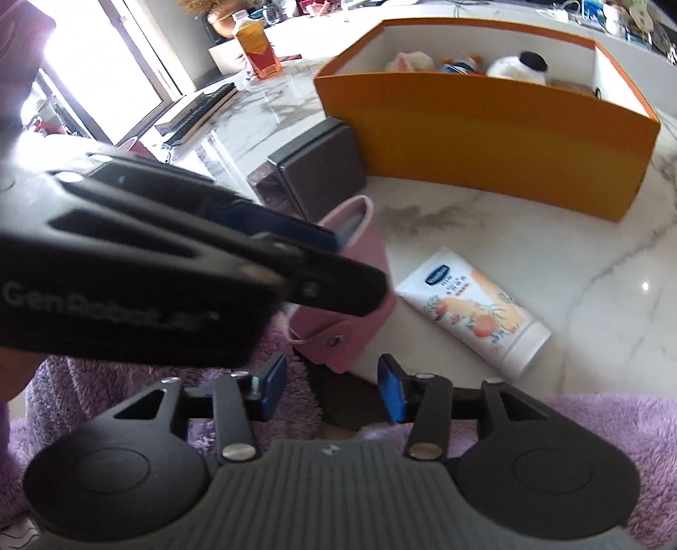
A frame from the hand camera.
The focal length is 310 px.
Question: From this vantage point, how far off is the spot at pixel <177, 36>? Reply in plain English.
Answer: The estimated depth of the spot at pixel <177, 36> from the camera is 177.5 cm.

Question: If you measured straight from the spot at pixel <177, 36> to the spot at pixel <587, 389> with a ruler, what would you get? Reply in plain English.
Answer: The distance of the spot at pixel <177, 36> from the spot at pixel <587, 389> is about 306.6 cm.

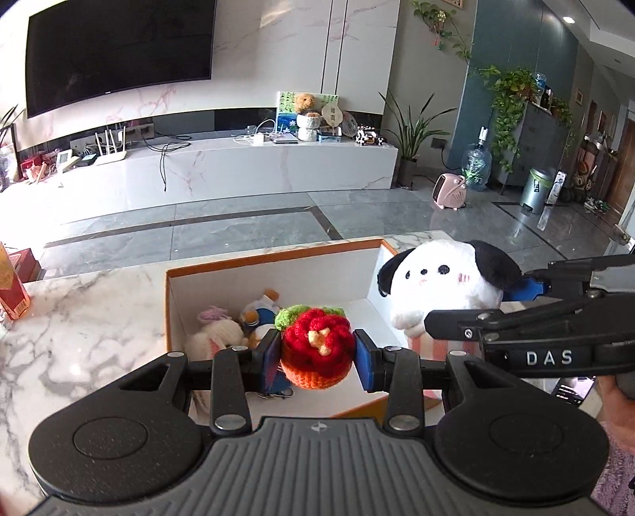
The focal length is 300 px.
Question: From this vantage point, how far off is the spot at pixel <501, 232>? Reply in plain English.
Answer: The estimated depth of the spot at pixel <501, 232> from the camera is 176.8 cm.

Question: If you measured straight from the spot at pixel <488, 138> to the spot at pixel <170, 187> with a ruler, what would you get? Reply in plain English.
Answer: The distance of the spot at pixel <488, 138> from the spot at pixel <170, 187> is about 260.7 cm.

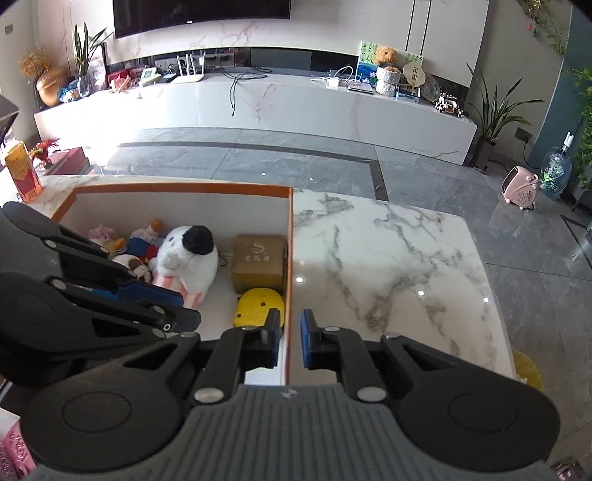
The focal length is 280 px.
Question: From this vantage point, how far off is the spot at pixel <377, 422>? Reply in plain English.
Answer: The estimated depth of the spot at pixel <377, 422> from the camera is 4.6 cm.

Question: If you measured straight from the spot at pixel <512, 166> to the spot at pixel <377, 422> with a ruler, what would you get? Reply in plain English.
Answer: The distance of the spot at pixel <512, 166> from the spot at pixel <377, 422> is about 241.6 cm.

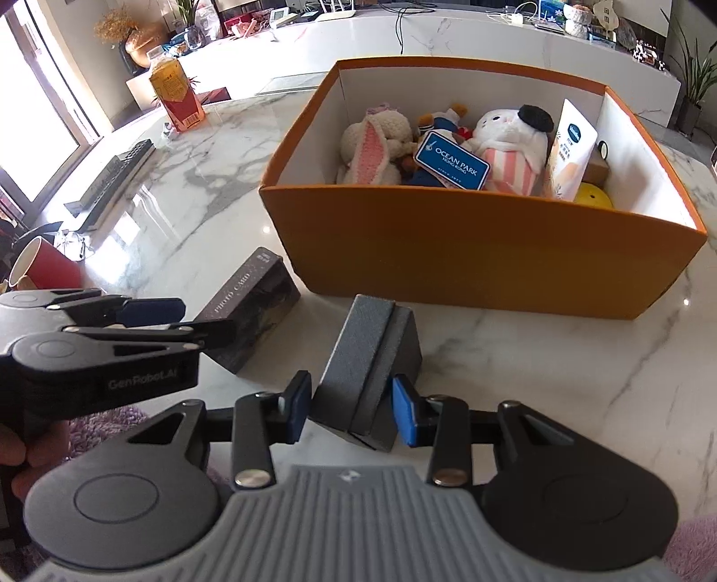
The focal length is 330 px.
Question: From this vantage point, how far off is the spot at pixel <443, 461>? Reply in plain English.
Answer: The estimated depth of the spot at pixel <443, 461> from the camera is 6.2 cm.

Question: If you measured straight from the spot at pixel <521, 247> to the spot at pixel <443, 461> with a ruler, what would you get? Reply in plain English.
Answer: The distance of the spot at pixel <521, 247> from the spot at pixel <443, 461> is about 15.6 cm.

